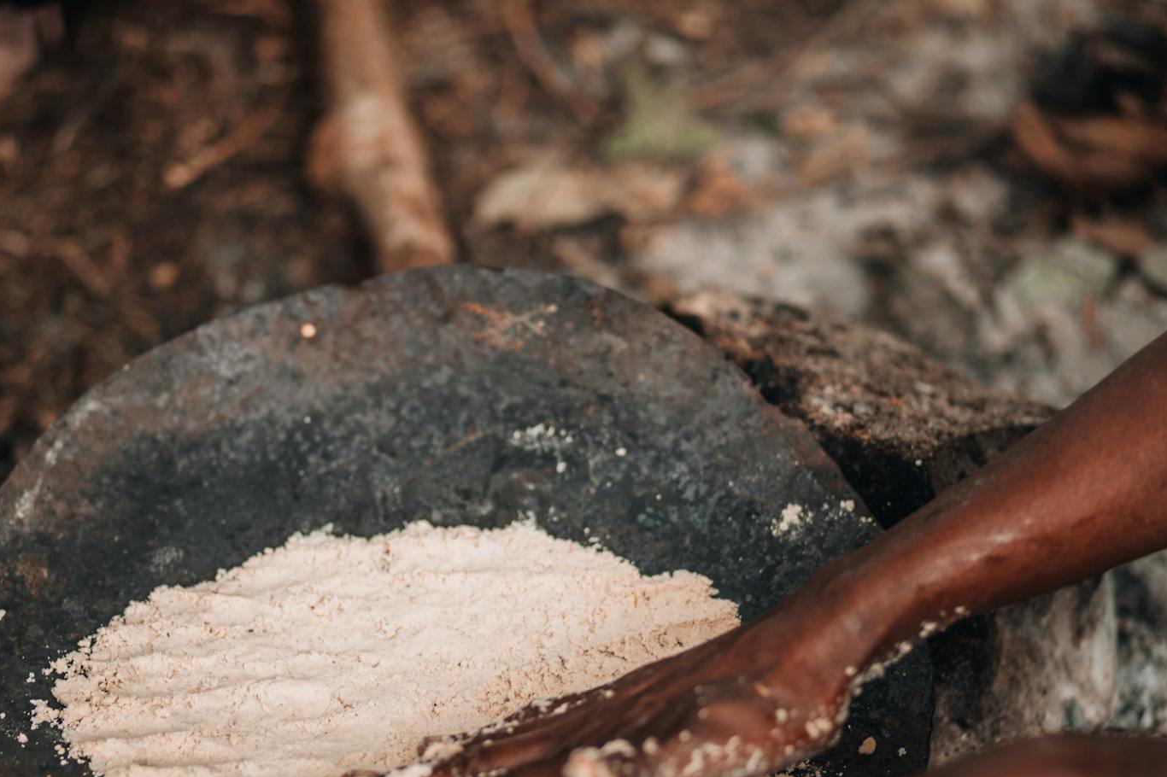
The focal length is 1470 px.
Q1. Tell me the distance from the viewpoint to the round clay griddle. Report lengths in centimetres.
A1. I'd say 47 centimeters.

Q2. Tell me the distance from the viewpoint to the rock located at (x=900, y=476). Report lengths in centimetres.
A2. I'd say 47 centimeters.

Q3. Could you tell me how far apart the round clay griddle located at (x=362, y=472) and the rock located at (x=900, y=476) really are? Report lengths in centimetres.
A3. Straight line: 17 centimeters.

